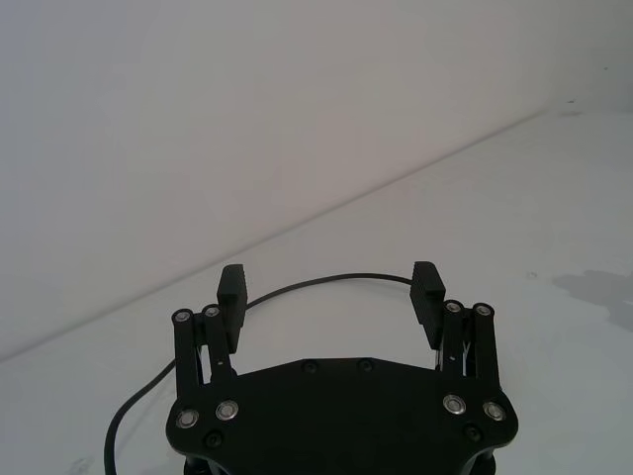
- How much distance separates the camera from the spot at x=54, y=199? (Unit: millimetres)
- The spot at x=54, y=199 sits about 368 mm away.
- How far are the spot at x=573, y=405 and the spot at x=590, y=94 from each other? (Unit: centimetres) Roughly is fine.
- About 78 cm.
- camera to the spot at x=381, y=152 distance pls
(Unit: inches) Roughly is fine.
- Looks like 23 in.
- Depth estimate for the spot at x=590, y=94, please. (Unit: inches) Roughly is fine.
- 31 in from the camera.
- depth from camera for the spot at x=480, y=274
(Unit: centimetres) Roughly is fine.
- Its depth is about 36 cm.
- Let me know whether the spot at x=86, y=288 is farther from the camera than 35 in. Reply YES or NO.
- NO
